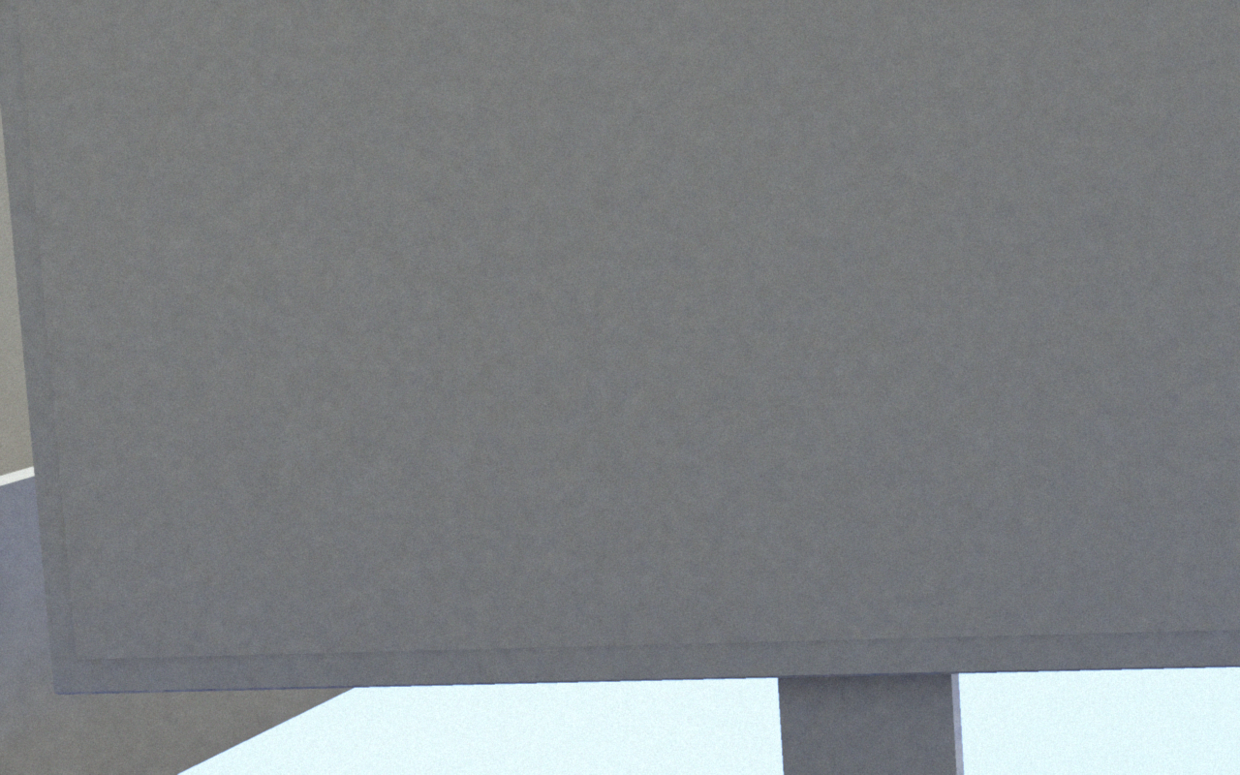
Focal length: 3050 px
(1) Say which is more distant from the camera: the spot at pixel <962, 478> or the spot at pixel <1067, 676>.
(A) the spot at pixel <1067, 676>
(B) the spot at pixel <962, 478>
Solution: A
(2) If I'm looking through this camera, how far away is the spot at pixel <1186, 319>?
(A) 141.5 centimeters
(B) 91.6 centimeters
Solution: B
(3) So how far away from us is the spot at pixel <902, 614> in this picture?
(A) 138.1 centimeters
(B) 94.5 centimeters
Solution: B
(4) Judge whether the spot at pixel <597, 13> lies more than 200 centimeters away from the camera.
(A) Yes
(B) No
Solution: B
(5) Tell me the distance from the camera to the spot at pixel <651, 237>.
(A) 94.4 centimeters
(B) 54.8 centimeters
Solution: A
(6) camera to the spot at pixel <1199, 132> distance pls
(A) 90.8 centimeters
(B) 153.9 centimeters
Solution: A
